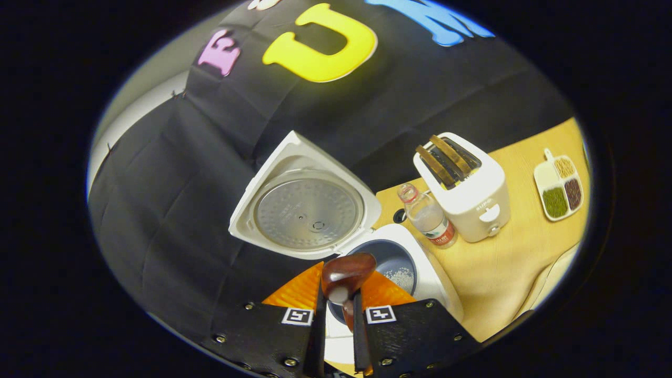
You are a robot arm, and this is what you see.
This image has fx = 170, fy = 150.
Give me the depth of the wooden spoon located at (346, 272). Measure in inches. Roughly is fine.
The wooden spoon located at (346, 272) sits about 3in away.
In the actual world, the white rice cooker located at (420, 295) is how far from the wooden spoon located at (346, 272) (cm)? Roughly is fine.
Looks like 17cm.
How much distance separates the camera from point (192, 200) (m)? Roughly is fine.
The camera is 0.51m from point (192, 200).
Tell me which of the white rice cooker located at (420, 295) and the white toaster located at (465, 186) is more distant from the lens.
The white toaster is further away.
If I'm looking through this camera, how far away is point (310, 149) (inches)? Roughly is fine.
It's 8in away.
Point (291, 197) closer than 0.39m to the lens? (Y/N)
Y
